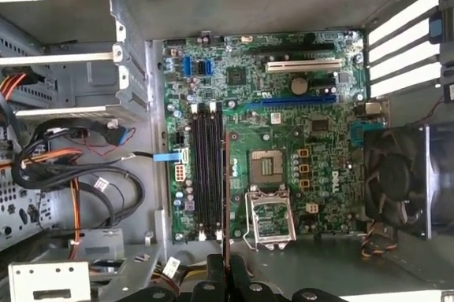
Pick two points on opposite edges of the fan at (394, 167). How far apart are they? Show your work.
True size ≈ 8.9 cm
Edge pixels: (393, 128), (398, 227)
Apparent size = √((398 - 393)² + (227 - 128)²) = 99 px
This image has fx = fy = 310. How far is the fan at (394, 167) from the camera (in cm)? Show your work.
Distance = focal length · true size / apparent size = 310 · 8.9 / 99 = 27.9 cm
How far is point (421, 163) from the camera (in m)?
0.243
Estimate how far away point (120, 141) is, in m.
0.346
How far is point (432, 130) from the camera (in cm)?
24.7
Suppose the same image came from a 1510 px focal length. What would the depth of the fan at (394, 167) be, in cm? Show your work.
Distance = focal length · true size / apparent size = 1510 · 8.9 / 99 = 135.7 cm
